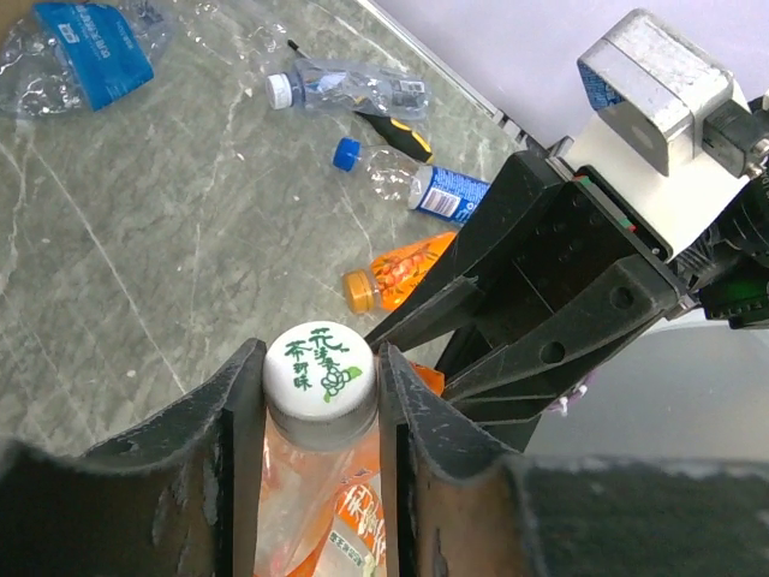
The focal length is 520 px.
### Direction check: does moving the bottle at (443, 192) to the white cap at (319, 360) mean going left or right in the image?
left

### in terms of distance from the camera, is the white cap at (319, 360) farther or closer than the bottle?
closer

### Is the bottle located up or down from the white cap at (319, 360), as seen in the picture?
up

